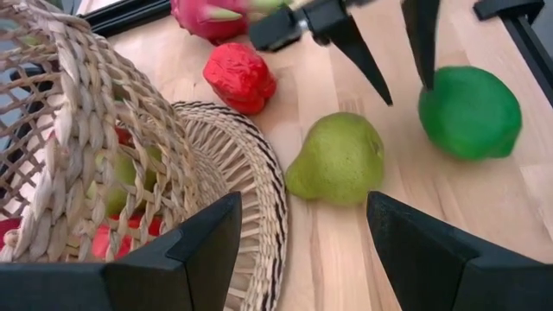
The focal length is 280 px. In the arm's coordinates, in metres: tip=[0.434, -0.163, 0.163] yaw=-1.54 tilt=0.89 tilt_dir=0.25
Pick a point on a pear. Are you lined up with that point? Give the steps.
Pear: pixel (336, 160)
Going straight down, the gripper lands at: (341, 267)
Offset right in the picture ~ 0.010 m
Offset up in the picture ~ 0.069 m
Picture right, in the arm's axes = (cos(yaw), sin(yaw)) = (cos(-1.54), sin(-1.54)) = (0.031, -1.000)
Picture up, in the arm's axes = (-sin(yaw), cos(yaw)) = (1.000, 0.031)
Move = offset right * picture right + offset up * picture up = 0.010 * (0.031, -1.000) + 0.069 * (1.000, 0.031) = (0.069, -0.008) m
New position = tip + move = (0.434, -0.163) + (0.069, -0.008) = (0.503, -0.171) m
Distance to move = sqrt(0.069**2 + (-0.008)**2) = 0.069 m
Lined up (within 0.02 m)? 0.069 >= 0.02, so no
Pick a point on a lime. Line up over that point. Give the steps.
Lime: pixel (471, 112)
Going straight down, the gripper lands at: (341, 267)
Offset right in the picture ~ 0.115 m
Offset up in the picture ~ 0.097 m
Picture right, in the arm's axes = (cos(yaw), sin(yaw)) = (cos(-1.54), sin(-1.54)) = (0.031, -1.000)
Picture up, in the arm's axes = (-sin(yaw), cos(yaw)) = (1.000, 0.031)
Move = offset right * picture right + offset up * picture up = 0.115 * (0.031, -1.000) + 0.097 * (1.000, 0.031) = (0.101, -0.112) m
New position = tip + move = (0.434, -0.163) + (0.101, -0.112) = (0.535, -0.275) m
Distance to move = sqrt(0.101**2 + (-0.112)**2) = 0.151 m
Lined up before the move (within 0.02 m)? 0.151 >= 0.02, so no
